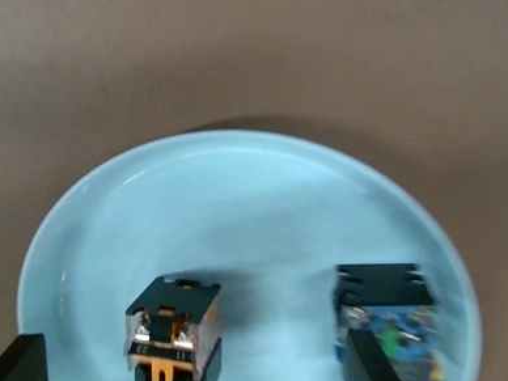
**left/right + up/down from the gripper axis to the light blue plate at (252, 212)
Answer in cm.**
right by 1.8 and up by 3.3

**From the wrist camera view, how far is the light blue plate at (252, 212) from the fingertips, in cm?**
5.9

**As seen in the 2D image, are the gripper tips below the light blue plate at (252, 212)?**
yes

